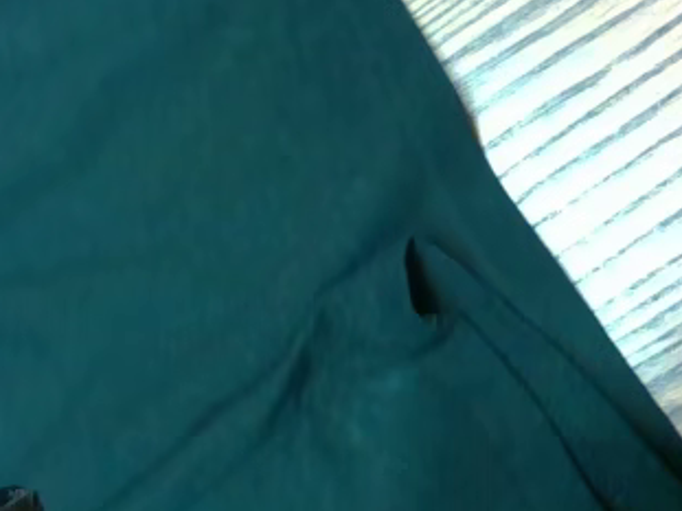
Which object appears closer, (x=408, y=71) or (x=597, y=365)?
(x=597, y=365)

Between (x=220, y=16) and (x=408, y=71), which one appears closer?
(x=408, y=71)

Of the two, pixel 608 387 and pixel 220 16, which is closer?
pixel 608 387

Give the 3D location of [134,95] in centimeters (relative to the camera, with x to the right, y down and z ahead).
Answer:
(-7.7, -6.0, 27.1)

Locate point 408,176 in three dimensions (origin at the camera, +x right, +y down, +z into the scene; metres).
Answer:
(0.022, -0.025, 0.230)

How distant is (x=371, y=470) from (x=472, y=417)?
0.122 feet

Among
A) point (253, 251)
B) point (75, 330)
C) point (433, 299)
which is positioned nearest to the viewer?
point (433, 299)

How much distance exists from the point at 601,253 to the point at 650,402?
4.5cm

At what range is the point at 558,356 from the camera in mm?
209

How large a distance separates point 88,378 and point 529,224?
0.168 meters

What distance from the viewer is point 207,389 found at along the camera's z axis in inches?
9.79

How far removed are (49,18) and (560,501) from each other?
0.259 m

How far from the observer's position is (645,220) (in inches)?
8.04

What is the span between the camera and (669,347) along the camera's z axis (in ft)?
0.652

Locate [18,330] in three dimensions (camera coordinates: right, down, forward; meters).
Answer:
(-0.124, 0.029, 0.280)

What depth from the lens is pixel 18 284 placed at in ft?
0.924

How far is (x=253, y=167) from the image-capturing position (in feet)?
0.821

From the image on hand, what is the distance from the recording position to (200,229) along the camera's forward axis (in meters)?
0.256

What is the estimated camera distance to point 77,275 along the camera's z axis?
272 mm

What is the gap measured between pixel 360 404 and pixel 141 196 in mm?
112

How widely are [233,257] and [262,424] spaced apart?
5.8 cm

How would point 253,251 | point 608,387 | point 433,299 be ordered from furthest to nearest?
1. point 253,251
2. point 433,299
3. point 608,387

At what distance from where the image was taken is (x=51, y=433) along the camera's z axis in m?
0.270
